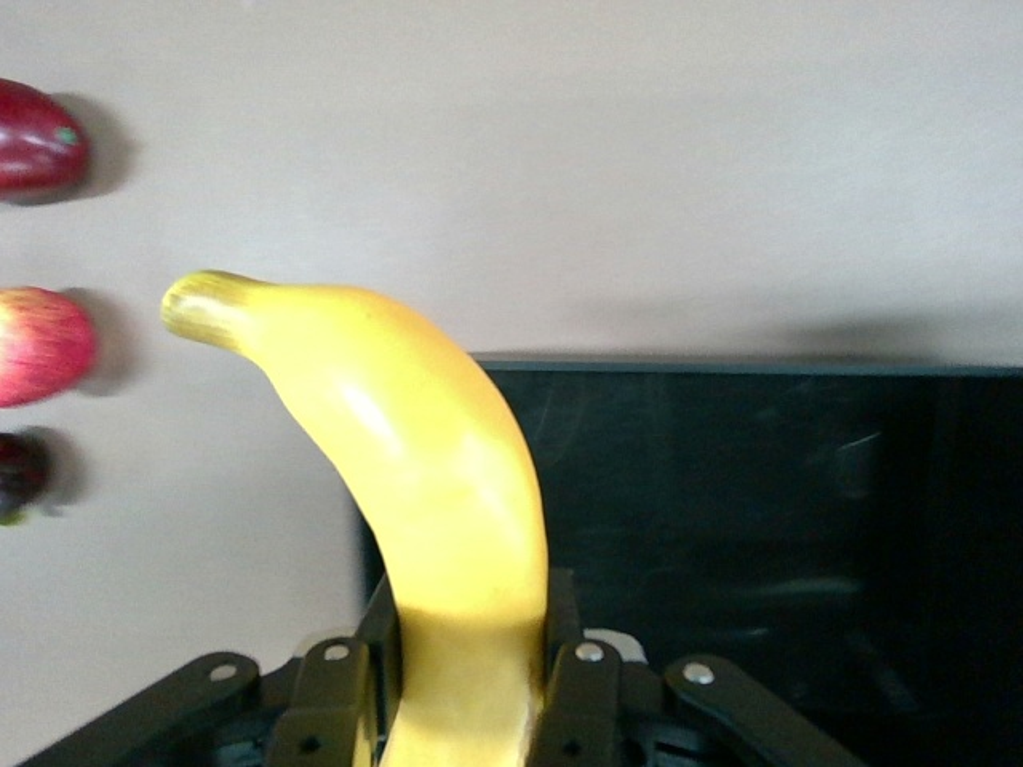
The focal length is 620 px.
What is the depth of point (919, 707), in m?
0.38
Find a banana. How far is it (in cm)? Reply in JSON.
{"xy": [413, 424], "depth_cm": 12.2}
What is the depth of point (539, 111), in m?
0.35
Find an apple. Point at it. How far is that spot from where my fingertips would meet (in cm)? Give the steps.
Where the fingertips would meet: pixel (477, 624), depth ≈ 16.4 cm
Apple: pixel (48, 336), depth ≈ 36.4 cm
Ahead = object depth − fingertip depth = 36.4 − 16.4 = 20.0 cm
Right of the fingertips ≈ -26.7 cm
Down from the fingertips ≈ -9.4 cm
Distance = √(ahead² + right² + down²) = √(20.0² + (-26.7)² + (-9.4)²) = 34.7 cm
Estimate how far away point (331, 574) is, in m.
0.42
